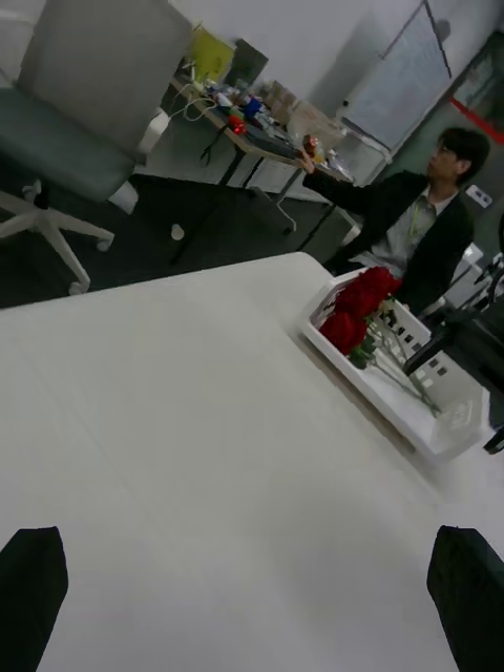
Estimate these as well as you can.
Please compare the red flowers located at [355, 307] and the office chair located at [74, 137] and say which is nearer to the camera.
The red flowers
